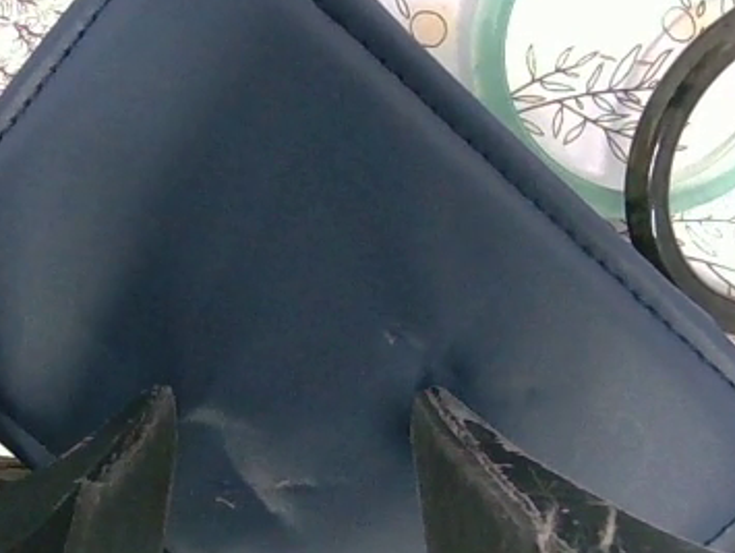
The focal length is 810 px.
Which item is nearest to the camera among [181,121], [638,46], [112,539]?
[112,539]

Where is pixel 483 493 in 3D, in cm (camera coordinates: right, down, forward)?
(1.4, 2.6, 9.6)

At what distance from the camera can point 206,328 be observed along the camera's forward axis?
0.143 meters

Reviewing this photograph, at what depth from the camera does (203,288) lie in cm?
14.2

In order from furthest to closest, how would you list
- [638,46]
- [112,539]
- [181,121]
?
[638,46]
[181,121]
[112,539]

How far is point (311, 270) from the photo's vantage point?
0.462 ft

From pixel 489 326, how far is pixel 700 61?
3.50 inches

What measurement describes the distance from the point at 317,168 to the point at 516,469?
0.060 m

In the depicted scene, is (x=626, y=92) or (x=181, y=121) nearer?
(x=181, y=121)

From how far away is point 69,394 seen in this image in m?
0.147

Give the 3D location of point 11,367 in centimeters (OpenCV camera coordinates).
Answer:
(-6.7, 1.7, 14.6)

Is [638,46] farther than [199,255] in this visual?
Yes

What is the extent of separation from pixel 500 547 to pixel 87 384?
8.9 centimetres

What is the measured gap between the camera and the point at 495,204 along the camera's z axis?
5.49 inches

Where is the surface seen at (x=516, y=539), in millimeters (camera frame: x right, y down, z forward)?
(15, 27, 82)

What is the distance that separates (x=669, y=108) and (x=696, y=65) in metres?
0.011

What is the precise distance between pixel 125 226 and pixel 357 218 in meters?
0.041

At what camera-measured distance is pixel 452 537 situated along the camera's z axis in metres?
0.113

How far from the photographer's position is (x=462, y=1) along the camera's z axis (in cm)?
18.8

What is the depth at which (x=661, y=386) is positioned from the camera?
0.148 meters

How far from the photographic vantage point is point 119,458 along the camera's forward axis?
0.105 metres

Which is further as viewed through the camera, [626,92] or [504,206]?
[626,92]
